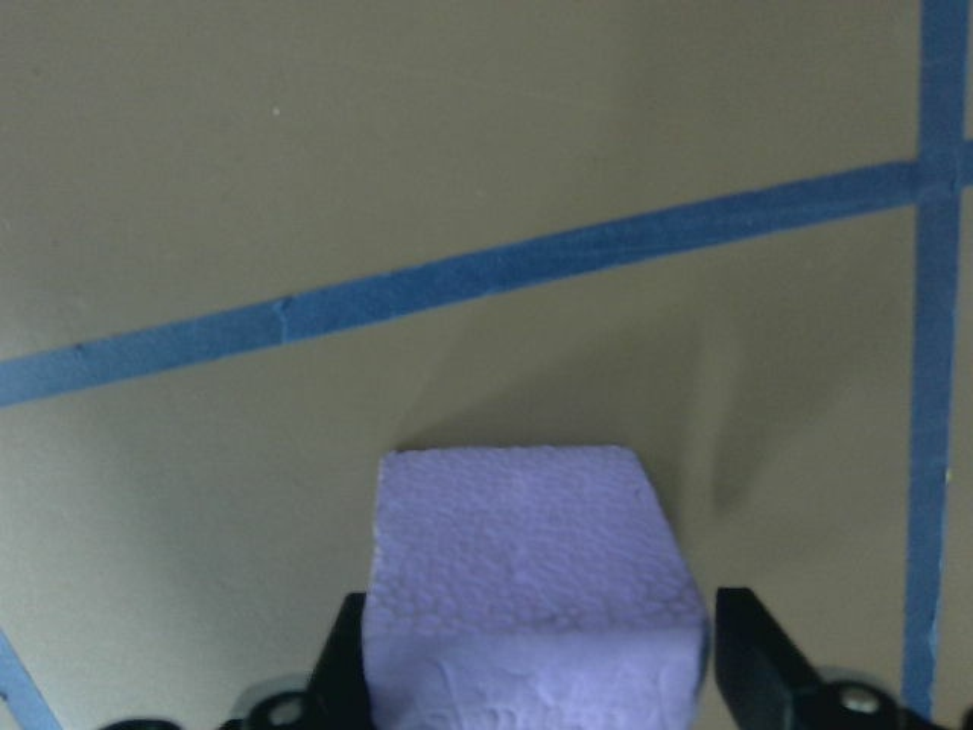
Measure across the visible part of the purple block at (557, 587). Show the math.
True span: about 5.6 cm
Edge pixels: (370, 587), (697, 587)
Span in pixels = 697 - 370 = 327 px
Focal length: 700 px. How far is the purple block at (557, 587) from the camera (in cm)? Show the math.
Distance from the camera = focal length * true span / span in pixels = 700 * 5.6 / 327 = 12.0 cm
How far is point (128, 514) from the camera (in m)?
0.168
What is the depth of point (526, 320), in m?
0.156
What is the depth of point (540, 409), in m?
0.164
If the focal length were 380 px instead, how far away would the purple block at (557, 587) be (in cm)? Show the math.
Distance from the camera = focal length * true span / span in pixels = 380 * 5.6 / 327 = 6.5 cm
